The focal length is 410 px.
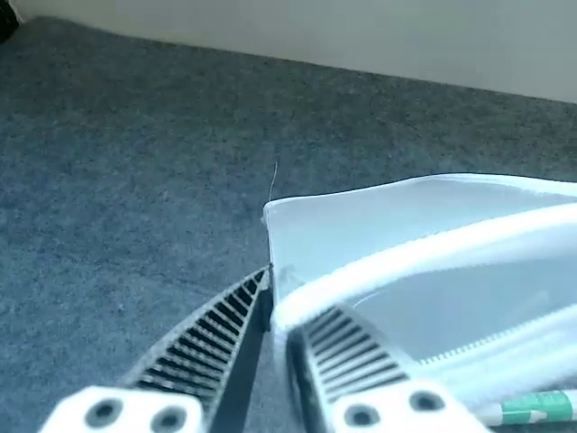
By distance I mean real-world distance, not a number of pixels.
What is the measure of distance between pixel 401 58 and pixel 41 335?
1.410 feet

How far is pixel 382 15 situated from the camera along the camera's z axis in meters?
0.41

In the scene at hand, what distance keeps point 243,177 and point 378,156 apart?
0.13 metres

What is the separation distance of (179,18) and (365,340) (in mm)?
485

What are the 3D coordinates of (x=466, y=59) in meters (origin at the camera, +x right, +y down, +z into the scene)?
(0.186, -0.163, 0.427)

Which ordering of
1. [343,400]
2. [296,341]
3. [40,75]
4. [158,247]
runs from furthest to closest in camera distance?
[40,75]
[158,247]
[296,341]
[343,400]

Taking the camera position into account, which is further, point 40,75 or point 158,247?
point 40,75

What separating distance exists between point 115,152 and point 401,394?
15.66 inches

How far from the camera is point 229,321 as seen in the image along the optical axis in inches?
4.07

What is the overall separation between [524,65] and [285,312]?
1.417 feet

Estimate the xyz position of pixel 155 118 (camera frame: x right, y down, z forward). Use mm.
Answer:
(-140, -102, 433)

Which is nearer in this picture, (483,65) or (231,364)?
(231,364)

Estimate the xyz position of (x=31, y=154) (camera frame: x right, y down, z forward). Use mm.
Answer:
(-257, -61, 409)

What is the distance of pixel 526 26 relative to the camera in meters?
0.39

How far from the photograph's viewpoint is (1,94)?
0.46 metres

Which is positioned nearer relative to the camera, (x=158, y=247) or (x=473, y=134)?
(x=158, y=247)

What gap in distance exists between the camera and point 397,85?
1.488ft

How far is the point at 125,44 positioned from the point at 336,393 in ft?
1.72

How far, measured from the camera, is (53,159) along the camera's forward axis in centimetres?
40.6

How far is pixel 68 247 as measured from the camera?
35.5 centimetres

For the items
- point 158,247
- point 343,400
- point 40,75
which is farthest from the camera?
point 40,75

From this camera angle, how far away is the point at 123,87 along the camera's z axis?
18.07 inches

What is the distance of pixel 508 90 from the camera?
0.44 meters
